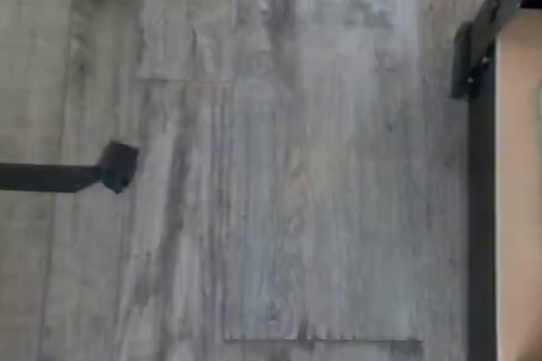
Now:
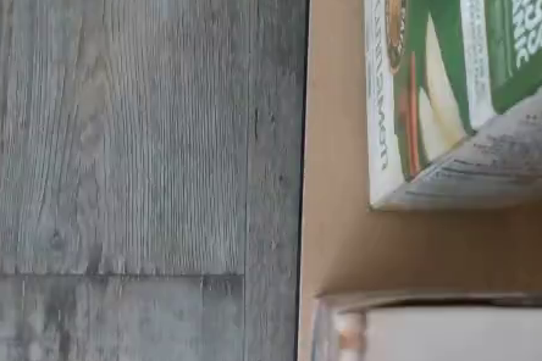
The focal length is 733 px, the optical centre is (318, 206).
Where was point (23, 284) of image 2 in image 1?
[248, 348]
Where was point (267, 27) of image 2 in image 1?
[434, 137]
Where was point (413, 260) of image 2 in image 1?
out of view
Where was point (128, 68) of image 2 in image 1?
[324, 171]
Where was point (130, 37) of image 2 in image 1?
[324, 146]
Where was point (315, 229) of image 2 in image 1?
[511, 310]
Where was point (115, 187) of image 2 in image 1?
[317, 268]
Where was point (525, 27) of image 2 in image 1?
out of view
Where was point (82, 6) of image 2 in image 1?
[286, 121]
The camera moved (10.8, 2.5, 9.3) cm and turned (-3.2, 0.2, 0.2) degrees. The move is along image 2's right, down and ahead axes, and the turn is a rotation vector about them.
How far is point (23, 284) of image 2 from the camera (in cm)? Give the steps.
In image 1: (248, 348)
Lens distortion: small
With the camera's turn undone = (248, 348) rotated by (3.2, -0.2, -0.2) degrees = (246, 306)
Shift in x = 246 − 23 = 223 px
Pixels from centre = 246 − 318 = -72 px
Depth = (focal length × move right − pixels from centre × move ahead) ÷ shift = (733 × 10.8 − (-72) × 9.3) ÷ 223 = (7916.4 − (-669.6)) ÷ 223 = 8586 ÷ 223 = 38.5 cm
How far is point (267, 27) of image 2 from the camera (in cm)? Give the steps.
In image 1: (434, 137)
Lens distortion: small
With the camera's turn undone = (434, 137) rotated by (3.2, -0.2, -0.2) degrees = (432, 95)
Shift in x = 432 − 267 = 165 px
Pixels from centre = 432 − 318 = 114 px
Depth = (focal length × move right − pixels from centre × move ahead) ÷ shift = (733 × 10.8 − 114 × 9.3) ÷ 165 = (7916.4 − 1060.2) ÷ 165 = 6856.2 ÷ 165 = 41.6 cm
